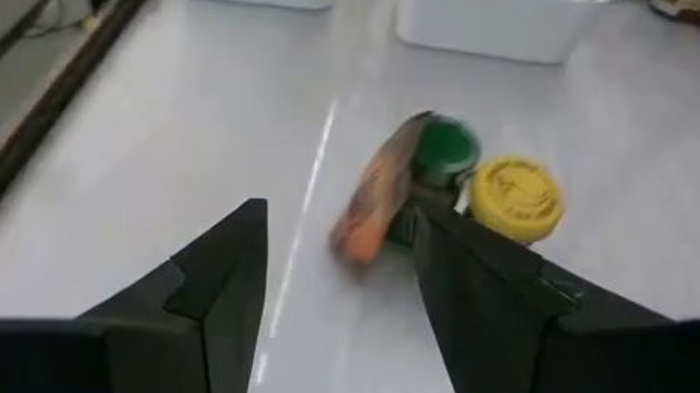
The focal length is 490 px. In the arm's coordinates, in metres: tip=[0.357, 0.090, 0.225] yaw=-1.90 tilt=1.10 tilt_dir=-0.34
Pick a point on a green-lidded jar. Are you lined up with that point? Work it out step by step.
Green-lidded jar: pixel (443, 151)
Where the gripper would land, going straight down: below the picture
Gap right in the picture ≈ 0.076 m
Gap up in the picture ≈ 0.125 m
Picture right, in the arm's axes = (cos(yaw), sin(yaw)) = (cos(-1.90), sin(-1.90)) = (-0.323, -0.946)
Picture up, in the arm's axes = (-sin(yaw), cos(yaw)) = (0.946, -0.323)
Move = gap right × picture right + gap up × picture up = 0.076 × (-0.323, -0.946) + 0.125 × (0.946, -0.323) = (0.094, -0.112) m
Target = tip + move = (0.357, 0.090) + (0.094, -0.112) = (0.451, -0.022) m
Distance to move = √(0.094² + (-0.112)²) = 0.146 m
Lined up (within 0.02 m)? 0.146 ≥ 0.02, so no
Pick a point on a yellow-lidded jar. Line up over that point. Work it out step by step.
Yellow-lidded jar: pixel (515, 195)
Where the gripper would land, going straight down: below the picture
Gap right in the picture ≈ 0.108 m
Gap up in the picture ≈ 0.093 m
Picture right, in the arm's axes = (cos(yaw), sin(yaw)) = (cos(-1.90), sin(-1.90)) = (-0.323, -0.946)
Picture up, in the arm's axes = (-sin(yaw), cos(yaw)) = (0.946, -0.323)
Move = gap right × picture right + gap up × picture up = 0.108 × (-0.323, -0.946) + 0.093 × (0.946, -0.323) = (0.053, -0.132) m
Target = tip + move = (0.357, 0.090) + (0.053, -0.132) = (0.410, -0.042) m
Distance to move = √(0.053² + (-0.132)²) = 0.142 m
Lined up before the move (within 0.02 m)? 0.142 ≥ 0.02, so no
